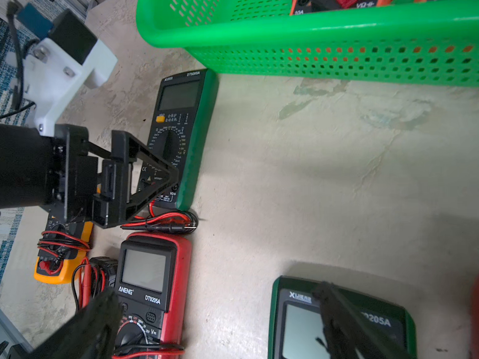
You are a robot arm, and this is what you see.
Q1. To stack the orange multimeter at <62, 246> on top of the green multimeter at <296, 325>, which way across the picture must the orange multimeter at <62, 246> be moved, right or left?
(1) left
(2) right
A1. 2

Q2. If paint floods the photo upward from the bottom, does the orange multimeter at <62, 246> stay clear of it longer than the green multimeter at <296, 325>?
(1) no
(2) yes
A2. 2

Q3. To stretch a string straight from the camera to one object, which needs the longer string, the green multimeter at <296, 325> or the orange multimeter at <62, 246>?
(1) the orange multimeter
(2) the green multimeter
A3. 1

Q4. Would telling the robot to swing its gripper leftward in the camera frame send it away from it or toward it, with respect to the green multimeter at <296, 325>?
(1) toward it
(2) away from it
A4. 2

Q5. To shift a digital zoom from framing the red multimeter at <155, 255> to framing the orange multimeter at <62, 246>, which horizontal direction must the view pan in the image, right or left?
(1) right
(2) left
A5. 2

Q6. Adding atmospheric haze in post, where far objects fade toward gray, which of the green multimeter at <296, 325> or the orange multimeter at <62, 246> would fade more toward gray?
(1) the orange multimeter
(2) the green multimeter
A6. 1

